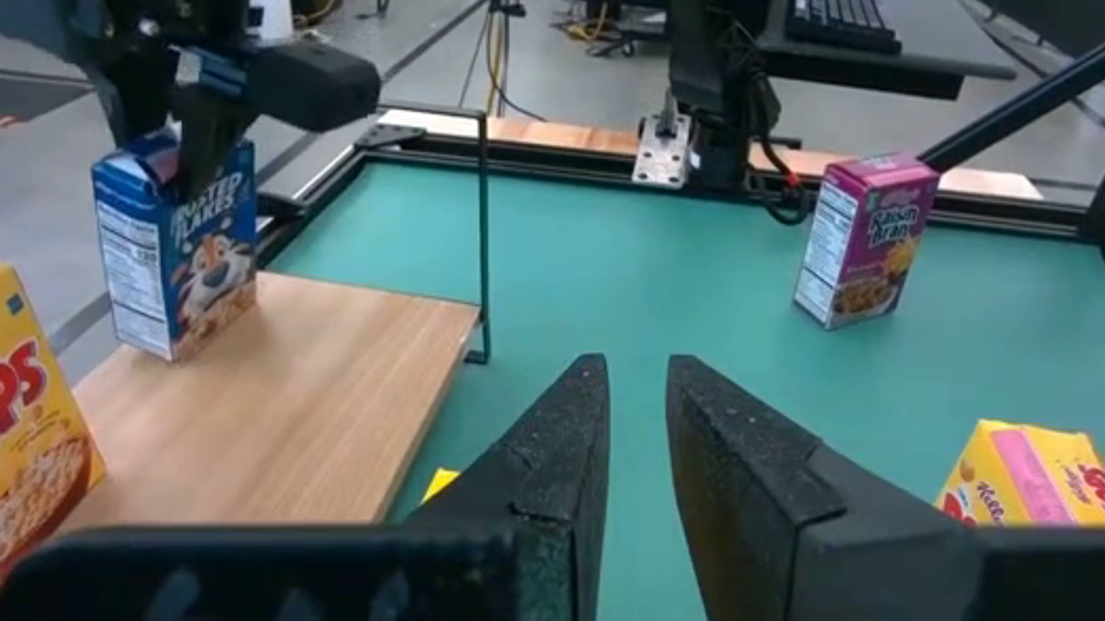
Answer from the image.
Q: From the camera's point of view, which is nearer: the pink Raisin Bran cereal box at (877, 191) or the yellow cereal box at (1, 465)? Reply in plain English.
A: Comparing the pink Raisin Bran cereal box at (877, 191) with the yellow cereal box at (1, 465), the nearer to the camera is the yellow cereal box.
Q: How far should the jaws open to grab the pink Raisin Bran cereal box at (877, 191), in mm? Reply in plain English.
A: The pink Raisin Bran cereal box at (877, 191) is approximately 84 millimeters in width.
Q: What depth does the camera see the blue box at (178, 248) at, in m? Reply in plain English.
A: Seen from the camera, the blue box at (178, 248) lies at a depth of 0.365 meters.
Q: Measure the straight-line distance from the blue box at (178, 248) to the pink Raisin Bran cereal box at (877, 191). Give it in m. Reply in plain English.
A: The pink Raisin Bran cereal box at (877, 191) lies at a distance from the blue box at (178, 248) of about 0.435 meters.
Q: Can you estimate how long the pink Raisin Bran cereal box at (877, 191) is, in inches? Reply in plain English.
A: The overall length of the pink Raisin Bran cereal box at (877, 191) works out to 5.1 inches.
